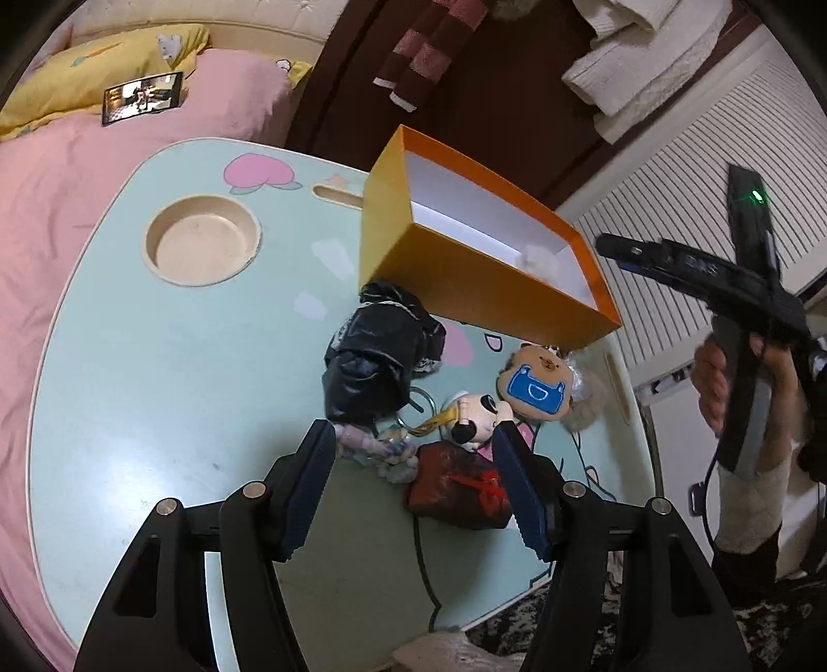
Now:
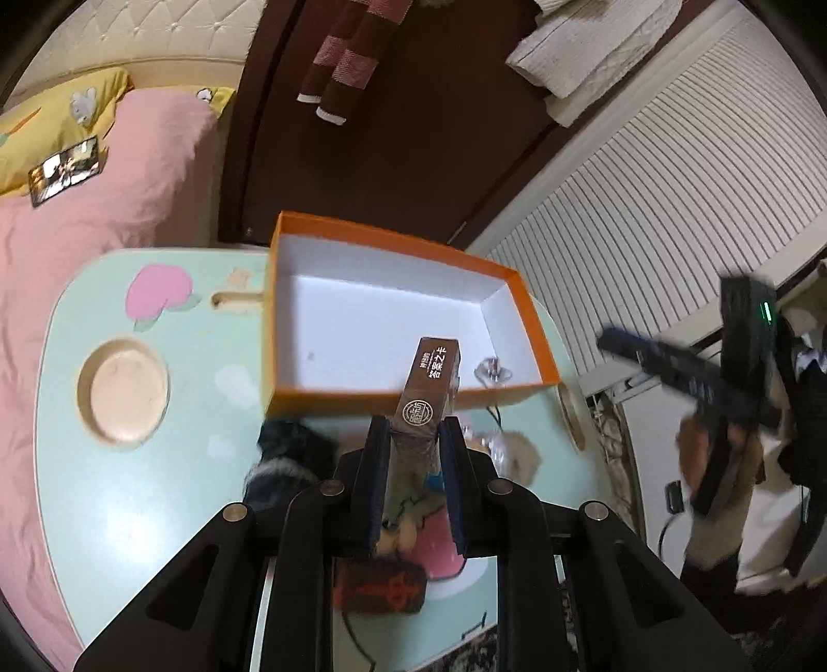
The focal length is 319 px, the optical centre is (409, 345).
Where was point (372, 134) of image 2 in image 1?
[434, 128]
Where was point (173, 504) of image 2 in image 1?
[234, 352]
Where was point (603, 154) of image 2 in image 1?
[642, 173]
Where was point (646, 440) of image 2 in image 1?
[672, 443]
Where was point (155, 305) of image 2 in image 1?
[256, 180]
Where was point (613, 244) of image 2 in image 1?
hidden
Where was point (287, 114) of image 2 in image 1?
[360, 95]
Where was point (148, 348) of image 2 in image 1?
[242, 208]
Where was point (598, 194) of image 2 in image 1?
[636, 209]
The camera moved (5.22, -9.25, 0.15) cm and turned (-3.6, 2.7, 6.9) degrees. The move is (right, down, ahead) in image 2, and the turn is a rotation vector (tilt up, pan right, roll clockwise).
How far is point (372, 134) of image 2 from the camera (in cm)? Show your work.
In image 1: (434, 128)
Lens distortion: too large to triangulate
Depth by eye ≈ 64.1 cm
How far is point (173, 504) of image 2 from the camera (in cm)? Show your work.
In image 1: (234, 352)
Lens distortion: too large to triangulate
Depth by eye ≈ 13.7 cm
